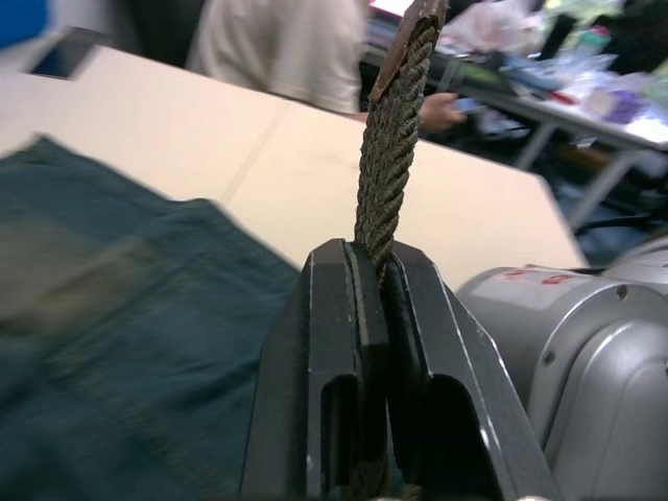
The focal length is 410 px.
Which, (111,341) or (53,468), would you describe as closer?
(53,468)

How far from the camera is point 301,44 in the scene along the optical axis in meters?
0.835

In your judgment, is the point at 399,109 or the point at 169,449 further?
the point at 169,449

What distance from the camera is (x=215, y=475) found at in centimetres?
21.7

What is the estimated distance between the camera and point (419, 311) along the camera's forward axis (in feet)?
0.215

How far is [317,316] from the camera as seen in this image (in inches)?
2.54

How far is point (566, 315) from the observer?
14.2 cm

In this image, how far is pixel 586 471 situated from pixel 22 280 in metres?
0.342

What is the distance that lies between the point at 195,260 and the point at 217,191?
5.28 inches

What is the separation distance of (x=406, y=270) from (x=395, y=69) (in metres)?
0.044

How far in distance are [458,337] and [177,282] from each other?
27.9cm

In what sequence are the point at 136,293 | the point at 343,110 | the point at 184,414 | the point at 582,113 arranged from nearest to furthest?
the point at 184,414, the point at 136,293, the point at 343,110, the point at 582,113

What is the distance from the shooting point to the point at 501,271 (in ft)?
0.694

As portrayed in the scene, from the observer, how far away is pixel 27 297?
0.251 m

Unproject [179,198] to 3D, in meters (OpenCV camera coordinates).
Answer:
(-0.154, -0.049, 0.413)

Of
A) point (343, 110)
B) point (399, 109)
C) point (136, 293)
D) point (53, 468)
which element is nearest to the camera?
point (399, 109)

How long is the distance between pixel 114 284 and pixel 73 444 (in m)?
0.107

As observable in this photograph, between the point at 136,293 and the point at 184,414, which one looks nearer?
the point at 184,414

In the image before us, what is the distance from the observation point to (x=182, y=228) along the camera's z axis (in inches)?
13.22

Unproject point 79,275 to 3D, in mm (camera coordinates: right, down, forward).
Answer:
(-170, 18, 274)

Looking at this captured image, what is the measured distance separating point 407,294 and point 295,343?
0.067ft

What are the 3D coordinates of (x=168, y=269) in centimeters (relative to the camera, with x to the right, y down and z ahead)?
(-12.3, 1.7, 30.9)

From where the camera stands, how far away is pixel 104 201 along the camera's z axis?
1.230ft
